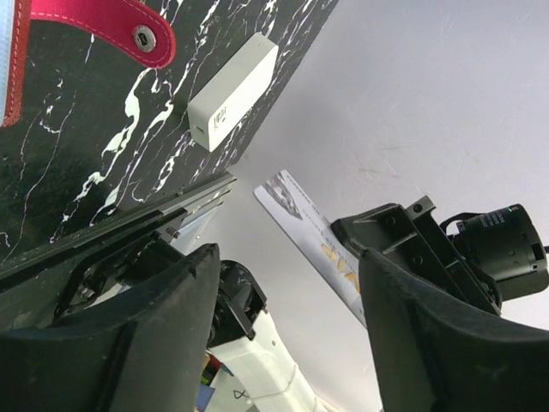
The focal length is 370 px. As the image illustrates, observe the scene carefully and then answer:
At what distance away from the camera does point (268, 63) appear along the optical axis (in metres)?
0.352

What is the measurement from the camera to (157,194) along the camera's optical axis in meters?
0.379

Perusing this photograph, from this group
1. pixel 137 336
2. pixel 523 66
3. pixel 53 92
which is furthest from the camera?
pixel 523 66

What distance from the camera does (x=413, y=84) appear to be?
0.565m

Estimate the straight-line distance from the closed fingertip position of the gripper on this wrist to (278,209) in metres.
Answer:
0.018

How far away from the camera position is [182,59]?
0.827 feet

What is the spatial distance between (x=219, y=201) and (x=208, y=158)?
22.1cm

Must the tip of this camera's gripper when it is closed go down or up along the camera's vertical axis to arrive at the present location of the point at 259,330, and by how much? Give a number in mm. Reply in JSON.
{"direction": "down", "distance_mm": 112}

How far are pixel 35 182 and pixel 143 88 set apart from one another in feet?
0.271

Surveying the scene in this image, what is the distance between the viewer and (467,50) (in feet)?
1.764

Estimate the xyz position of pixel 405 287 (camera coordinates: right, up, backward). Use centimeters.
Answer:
(3.5, -2.1, -9.6)

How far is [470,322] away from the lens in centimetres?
7.1

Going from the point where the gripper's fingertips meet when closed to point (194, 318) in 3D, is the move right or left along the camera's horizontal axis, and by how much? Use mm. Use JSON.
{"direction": "left", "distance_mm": 29}

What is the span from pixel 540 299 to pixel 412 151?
324mm

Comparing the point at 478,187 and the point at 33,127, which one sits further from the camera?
the point at 478,187

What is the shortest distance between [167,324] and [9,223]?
164 mm

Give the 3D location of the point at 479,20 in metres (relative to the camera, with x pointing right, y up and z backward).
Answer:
(0.300, 0.272, -0.525)

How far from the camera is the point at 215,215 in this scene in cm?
70.3

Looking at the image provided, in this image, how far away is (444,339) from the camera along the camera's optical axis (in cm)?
6.2

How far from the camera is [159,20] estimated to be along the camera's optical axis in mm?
140

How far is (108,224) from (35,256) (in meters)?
0.075

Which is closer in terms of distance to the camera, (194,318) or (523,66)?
(194,318)

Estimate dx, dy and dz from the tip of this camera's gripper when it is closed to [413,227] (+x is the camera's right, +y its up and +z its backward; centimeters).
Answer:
(8.1, 0.6, -7.6)

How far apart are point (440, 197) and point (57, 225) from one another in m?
0.544

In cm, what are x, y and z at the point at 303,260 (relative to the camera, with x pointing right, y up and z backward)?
(5.4, -10.0, -68.2)

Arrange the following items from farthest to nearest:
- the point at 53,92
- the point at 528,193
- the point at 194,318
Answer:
1. the point at 528,193
2. the point at 53,92
3. the point at 194,318

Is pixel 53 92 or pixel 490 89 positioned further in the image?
pixel 490 89
